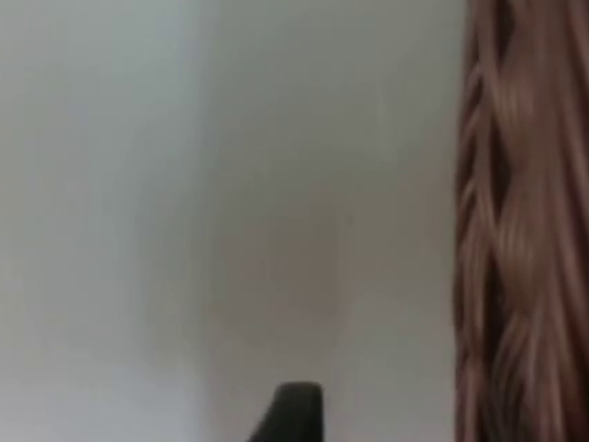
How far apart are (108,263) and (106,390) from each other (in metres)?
0.02

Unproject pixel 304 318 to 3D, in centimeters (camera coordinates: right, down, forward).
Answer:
(0.2, 1.8, 15.5)

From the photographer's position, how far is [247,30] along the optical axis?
146mm

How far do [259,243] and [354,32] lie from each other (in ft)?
0.14

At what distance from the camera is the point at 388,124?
15.6 cm

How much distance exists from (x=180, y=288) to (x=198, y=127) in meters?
0.03

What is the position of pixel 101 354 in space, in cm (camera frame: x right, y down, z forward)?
(-3.2, 2.2, 14.5)

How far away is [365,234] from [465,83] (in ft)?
0.11

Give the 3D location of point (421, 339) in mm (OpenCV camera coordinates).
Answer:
(25, 23, 162)

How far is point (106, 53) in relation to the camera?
0.14m

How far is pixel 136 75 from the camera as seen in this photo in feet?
0.47

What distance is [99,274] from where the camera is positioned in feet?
0.47

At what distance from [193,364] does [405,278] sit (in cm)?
4.3

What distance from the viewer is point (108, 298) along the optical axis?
144 mm

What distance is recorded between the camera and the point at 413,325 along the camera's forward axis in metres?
0.16

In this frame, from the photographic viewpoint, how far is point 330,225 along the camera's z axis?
155 millimetres

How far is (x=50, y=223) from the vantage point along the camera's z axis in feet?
0.46
